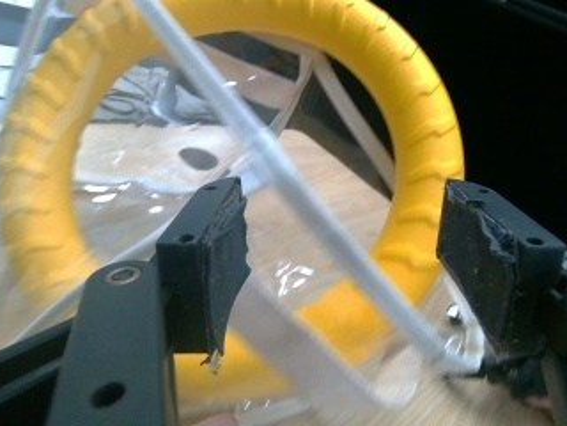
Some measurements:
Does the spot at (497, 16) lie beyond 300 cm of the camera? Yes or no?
No
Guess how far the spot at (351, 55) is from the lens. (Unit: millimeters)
About 258 mm.
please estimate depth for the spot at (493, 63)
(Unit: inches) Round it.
Its depth is about 45 in.
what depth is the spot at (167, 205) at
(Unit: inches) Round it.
About 16 in from the camera.
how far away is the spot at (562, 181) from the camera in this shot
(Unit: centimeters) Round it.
The camera is 104 cm from the spot at (562, 181).
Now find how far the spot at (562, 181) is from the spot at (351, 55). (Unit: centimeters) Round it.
109 cm or so.
